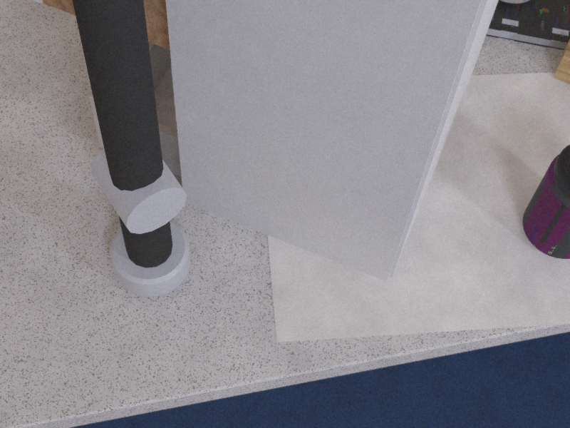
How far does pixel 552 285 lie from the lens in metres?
0.933

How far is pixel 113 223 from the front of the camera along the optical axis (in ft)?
3.100

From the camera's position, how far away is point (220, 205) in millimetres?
934

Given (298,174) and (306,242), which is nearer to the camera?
(298,174)

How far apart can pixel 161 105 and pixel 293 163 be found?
247 millimetres

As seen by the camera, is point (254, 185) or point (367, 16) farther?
point (254, 185)

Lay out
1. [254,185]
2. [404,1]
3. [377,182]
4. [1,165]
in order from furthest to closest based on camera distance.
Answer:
[1,165]
[254,185]
[377,182]
[404,1]

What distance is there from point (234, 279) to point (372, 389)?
3.084 feet

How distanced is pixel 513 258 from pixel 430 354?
13.7cm

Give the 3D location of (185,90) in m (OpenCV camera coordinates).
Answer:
(-0.086, -0.107, 0.789)

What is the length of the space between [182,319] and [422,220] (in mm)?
273

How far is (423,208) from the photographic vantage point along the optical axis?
38.26 inches

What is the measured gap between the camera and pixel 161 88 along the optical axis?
1015 millimetres

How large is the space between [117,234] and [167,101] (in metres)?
0.182

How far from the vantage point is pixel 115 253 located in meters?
0.889

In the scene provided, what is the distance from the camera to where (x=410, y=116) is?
2.287 feet

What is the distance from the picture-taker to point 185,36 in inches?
28.59

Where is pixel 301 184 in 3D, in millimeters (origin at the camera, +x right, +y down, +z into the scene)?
(15, -27, 839)

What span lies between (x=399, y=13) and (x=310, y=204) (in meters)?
0.284

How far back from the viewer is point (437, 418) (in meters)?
1.767

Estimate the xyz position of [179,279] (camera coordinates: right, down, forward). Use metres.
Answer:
(-0.104, 0.064, 0.901)

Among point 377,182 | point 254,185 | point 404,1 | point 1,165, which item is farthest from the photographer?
point 1,165

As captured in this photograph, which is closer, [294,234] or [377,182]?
[377,182]
